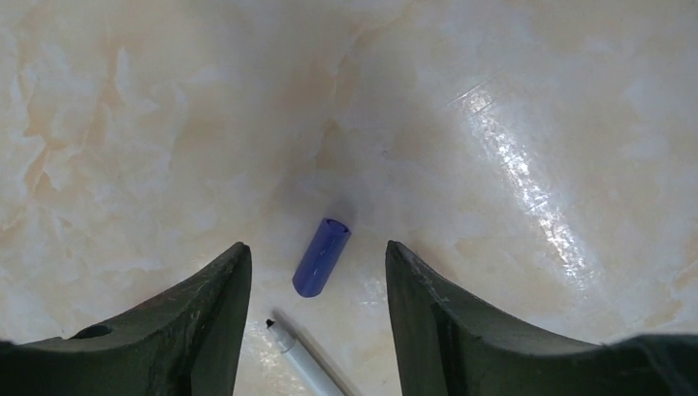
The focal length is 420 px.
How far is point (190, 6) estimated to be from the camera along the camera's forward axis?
0.491 ft

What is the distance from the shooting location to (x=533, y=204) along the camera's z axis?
15.4 cm

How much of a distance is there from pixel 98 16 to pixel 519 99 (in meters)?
0.159

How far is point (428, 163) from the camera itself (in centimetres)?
15.5

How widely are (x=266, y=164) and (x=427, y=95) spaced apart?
6.5 cm

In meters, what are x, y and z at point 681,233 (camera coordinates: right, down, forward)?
(0.116, 0.012, 0.151)

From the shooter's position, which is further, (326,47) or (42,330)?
(42,330)

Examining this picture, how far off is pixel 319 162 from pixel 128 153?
80 mm

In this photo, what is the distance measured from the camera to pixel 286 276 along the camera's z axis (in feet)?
0.570

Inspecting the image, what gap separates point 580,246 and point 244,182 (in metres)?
0.128

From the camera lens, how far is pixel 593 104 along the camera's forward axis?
0.469 ft

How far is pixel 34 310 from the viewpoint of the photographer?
195mm

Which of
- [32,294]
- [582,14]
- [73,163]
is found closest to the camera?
[582,14]

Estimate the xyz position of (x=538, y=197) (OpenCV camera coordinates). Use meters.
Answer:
(0.068, 0.000, 0.153)

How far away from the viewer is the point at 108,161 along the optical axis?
0.170 metres

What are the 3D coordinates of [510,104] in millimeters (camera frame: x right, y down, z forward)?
(55, -32, 146)

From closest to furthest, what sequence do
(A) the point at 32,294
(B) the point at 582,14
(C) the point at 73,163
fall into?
(B) the point at 582,14 → (C) the point at 73,163 → (A) the point at 32,294

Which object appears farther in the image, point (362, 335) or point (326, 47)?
point (362, 335)

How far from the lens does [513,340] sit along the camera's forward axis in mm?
69

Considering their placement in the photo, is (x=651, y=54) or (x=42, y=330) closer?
(x=651, y=54)

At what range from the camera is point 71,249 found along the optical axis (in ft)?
0.601

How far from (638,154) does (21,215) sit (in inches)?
9.87

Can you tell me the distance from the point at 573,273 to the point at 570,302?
0.039 ft
